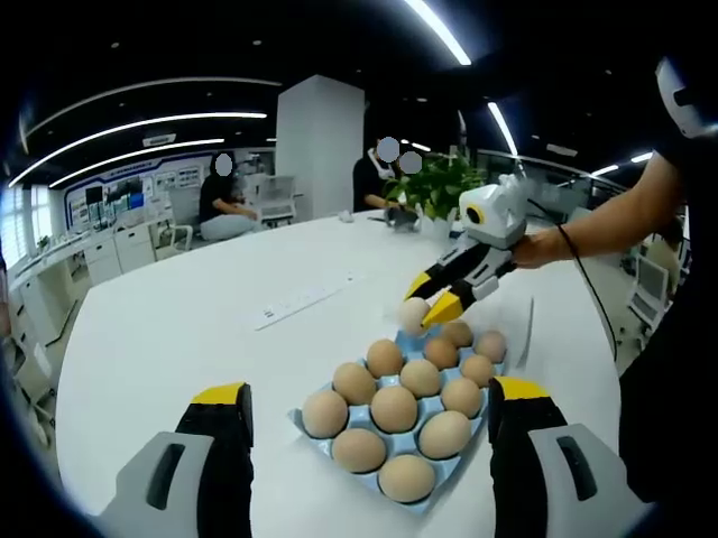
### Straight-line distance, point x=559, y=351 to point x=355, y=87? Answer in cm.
424.9 centimeters

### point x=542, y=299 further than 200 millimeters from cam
yes

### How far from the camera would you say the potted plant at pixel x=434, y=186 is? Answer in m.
0.761 meters

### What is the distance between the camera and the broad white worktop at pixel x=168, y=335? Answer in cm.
29.0 centimeters

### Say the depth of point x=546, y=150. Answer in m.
3.222 meters

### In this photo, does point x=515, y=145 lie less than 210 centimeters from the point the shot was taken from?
no

